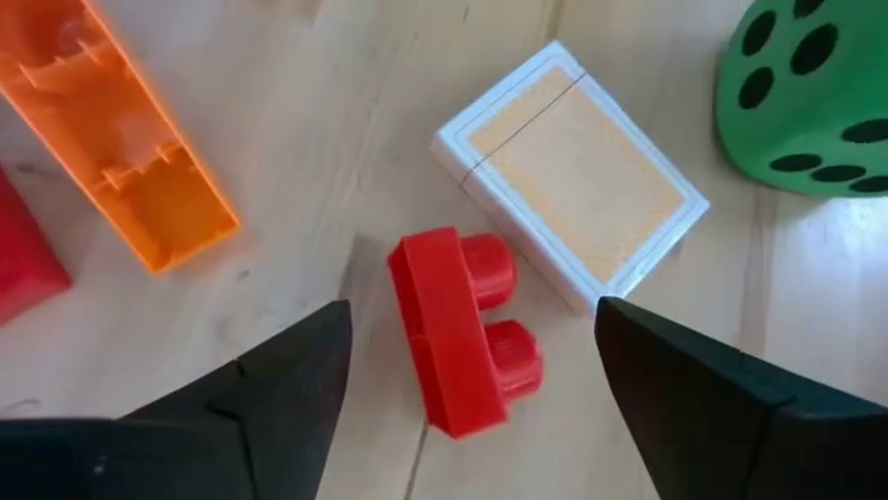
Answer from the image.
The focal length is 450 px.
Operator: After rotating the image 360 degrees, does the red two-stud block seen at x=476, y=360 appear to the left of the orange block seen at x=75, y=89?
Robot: no
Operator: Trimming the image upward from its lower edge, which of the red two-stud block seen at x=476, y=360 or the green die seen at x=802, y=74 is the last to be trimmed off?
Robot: the green die
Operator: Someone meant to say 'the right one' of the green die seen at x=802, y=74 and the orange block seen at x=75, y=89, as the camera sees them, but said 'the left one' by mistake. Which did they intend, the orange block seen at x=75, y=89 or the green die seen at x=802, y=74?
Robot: the green die
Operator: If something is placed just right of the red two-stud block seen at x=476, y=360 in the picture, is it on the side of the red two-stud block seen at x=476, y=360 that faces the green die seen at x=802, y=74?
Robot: yes
